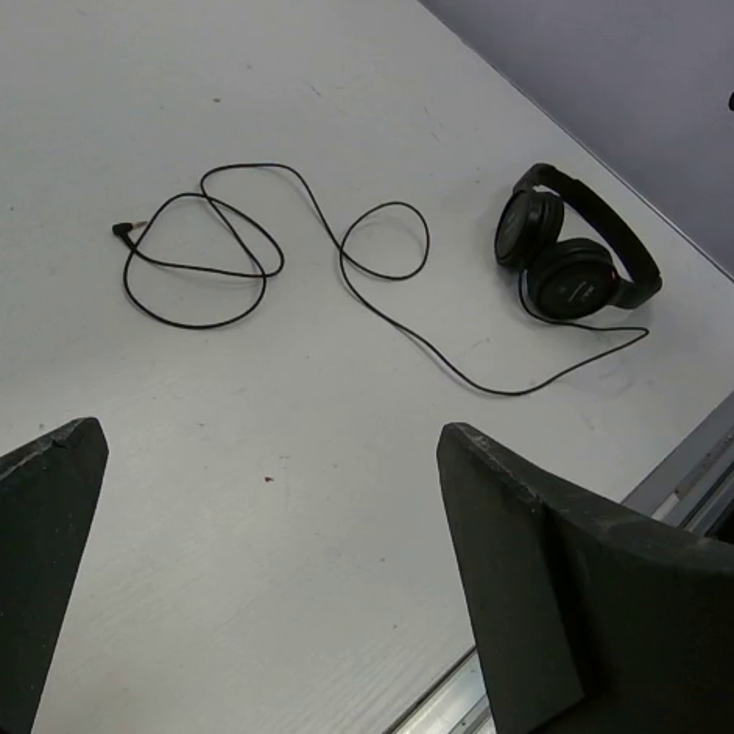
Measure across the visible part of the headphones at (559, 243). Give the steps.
Real size ≈ 13.5 cm
Endpoints: (512, 196), (623, 307)
Apparent size = √((623 − 512)² + (307 − 196)²) = 157 px
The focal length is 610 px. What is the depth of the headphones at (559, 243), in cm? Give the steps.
Distance from the camera = focal length × real size ÷ apparent size = 610 × 13.5 ÷ 157 = 52.5 cm
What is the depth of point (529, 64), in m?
0.779
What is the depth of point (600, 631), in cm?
7.1
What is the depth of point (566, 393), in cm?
48.9
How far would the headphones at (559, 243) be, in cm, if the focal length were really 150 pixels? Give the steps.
Distance from the camera = focal length × real size ÷ apparent size = 150 × 13.5 ÷ 157 = 12.9 cm
